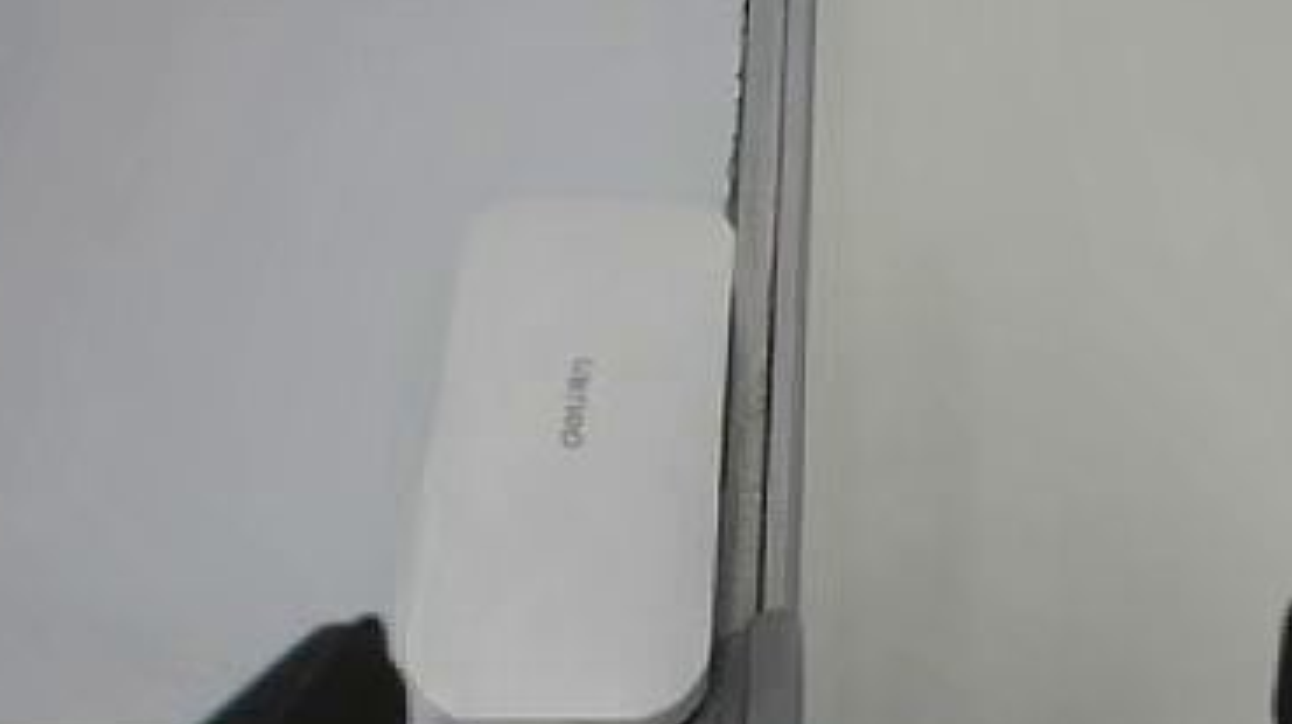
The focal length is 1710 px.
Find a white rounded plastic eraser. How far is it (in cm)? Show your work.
Position in the image: (558, 575)
Edges: (425, 464), (718, 480)
Apparent size = sqrt((718 - 425)^2 + (480 - 464)^2) = 293 px
Real size ≈ 6.4 cm
Distance from the camera = focal length * real size / apparent size = 1710 * 6.4 / 293 = 37.4 cm
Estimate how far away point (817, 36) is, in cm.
47.1
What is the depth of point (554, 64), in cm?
45.5
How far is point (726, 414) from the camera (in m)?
0.375
